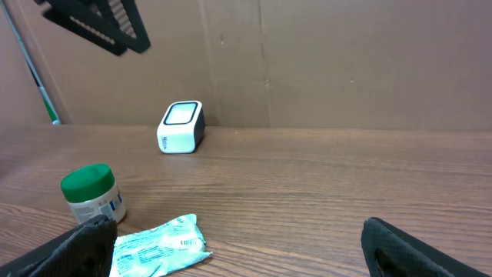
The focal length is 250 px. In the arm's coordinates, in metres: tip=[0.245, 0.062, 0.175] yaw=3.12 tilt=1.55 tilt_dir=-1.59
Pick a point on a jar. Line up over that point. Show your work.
Jar: pixel (89, 188)
Going straight down, the gripper lands: below the picture
Offset right in the picture: about -0.225 m
Offset up in the picture: about 0.203 m
Picture right, in the arm's axes = (cos(yaw), sin(yaw)) = (cos(3.12), sin(3.12)) = (-1.000, 0.022)
Picture up, in the arm's axes = (-sin(yaw), cos(yaw)) = (-0.022, -1.000)
Move = offset right * picture right + offset up * picture up = -0.225 * (-1.000, 0.022) + 0.203 * (-0.022, -1.000) = (0.221, -0.208) m
Target = tip + move = (0.245, 0.062) + (0.221, -0.208) = (0.466, -0.146) m
Length of the move = sqrt(0.221^2 + (-0.208)^2) = 0.303 m
Lined up before the move (within 0.02 m)? 0.303 >= 0.02, so no
